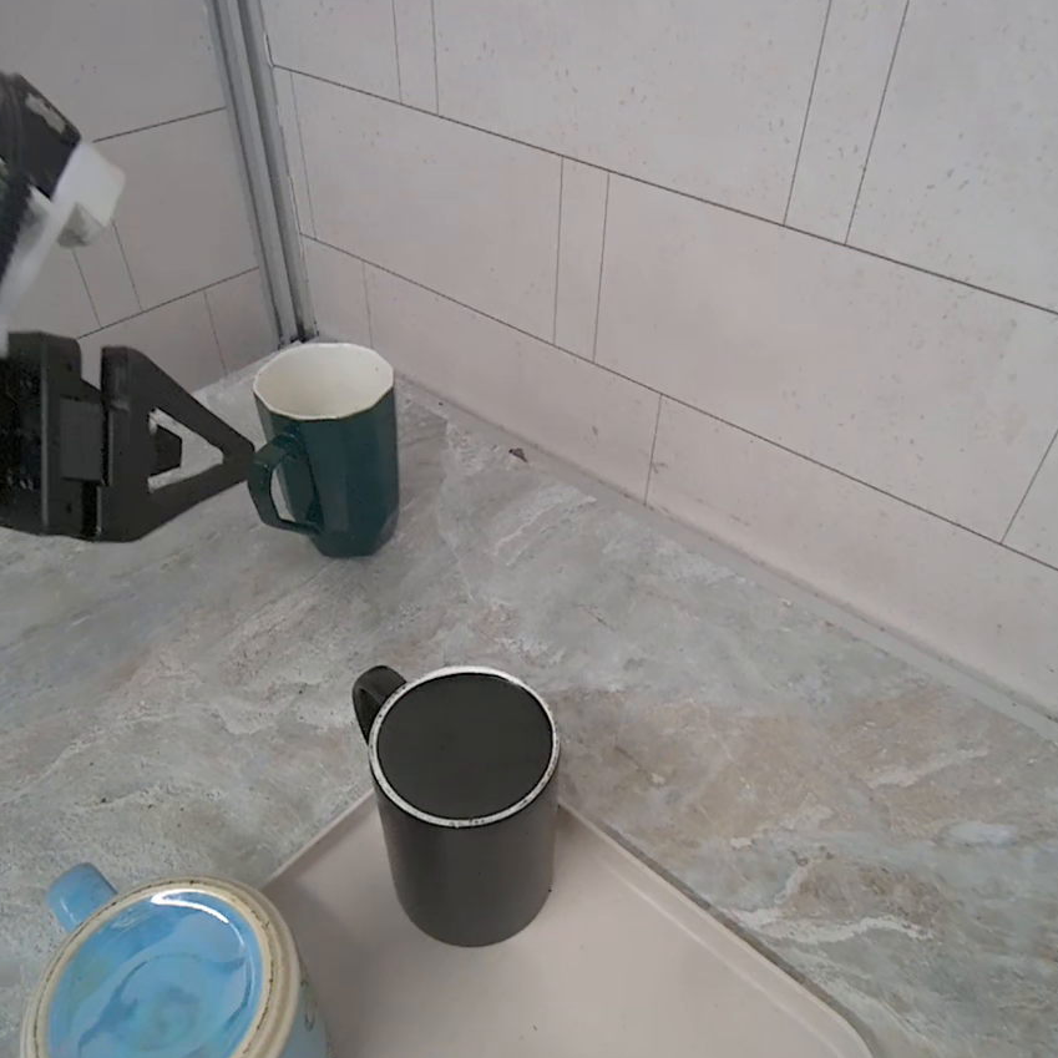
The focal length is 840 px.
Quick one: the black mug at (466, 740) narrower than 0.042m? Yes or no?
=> no
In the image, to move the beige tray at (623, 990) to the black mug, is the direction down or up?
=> up
